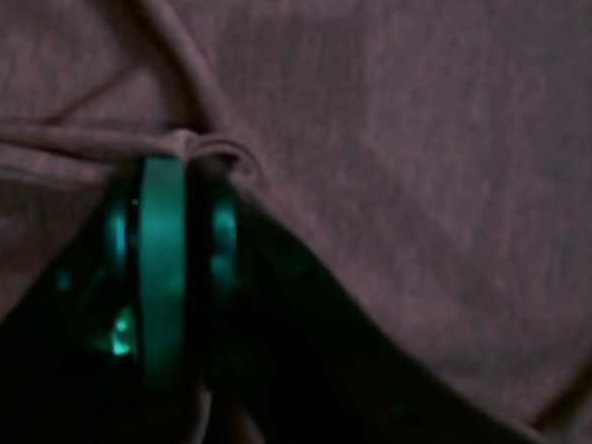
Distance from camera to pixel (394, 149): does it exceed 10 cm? Yep
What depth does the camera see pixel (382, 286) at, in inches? The camera is 6.0 in from pixel (382, 286).
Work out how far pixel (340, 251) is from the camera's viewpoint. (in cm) I'd say 15.0 cm.
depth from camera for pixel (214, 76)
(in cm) Around 14.6 cm.
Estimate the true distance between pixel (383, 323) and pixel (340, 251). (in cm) They're about 2.1 cm apart.
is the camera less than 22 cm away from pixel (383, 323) Yep
